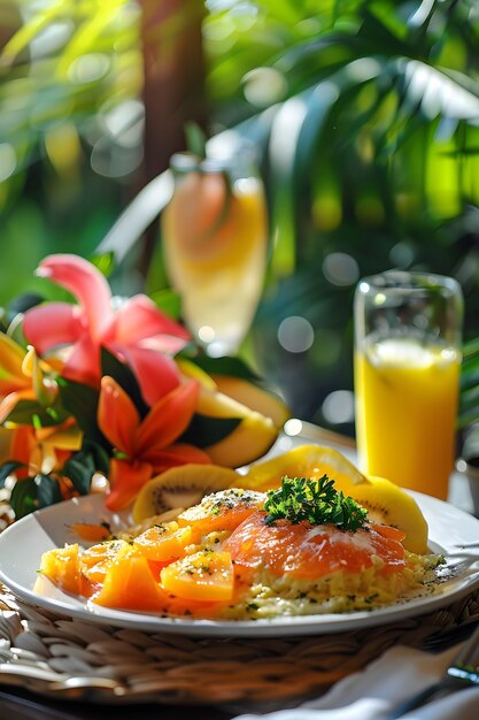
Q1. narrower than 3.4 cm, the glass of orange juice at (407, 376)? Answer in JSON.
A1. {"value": false}

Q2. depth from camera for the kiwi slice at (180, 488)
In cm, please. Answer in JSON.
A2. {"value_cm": 88}

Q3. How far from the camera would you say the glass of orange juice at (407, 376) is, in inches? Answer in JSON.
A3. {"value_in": 40}

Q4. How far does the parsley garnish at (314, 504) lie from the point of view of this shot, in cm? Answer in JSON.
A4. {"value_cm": 77}

